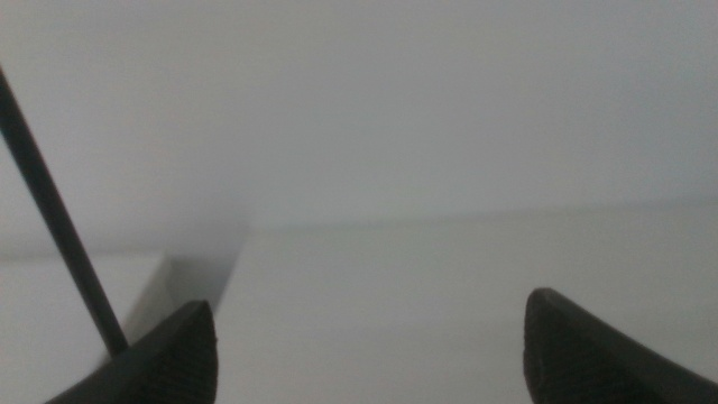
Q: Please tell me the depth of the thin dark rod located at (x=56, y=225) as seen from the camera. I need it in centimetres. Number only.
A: 42.4
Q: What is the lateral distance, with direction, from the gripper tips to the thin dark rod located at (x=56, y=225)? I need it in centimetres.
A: 25.4 left
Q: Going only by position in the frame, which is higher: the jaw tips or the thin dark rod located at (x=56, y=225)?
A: the thin dark rod located at (x=56, y=225)
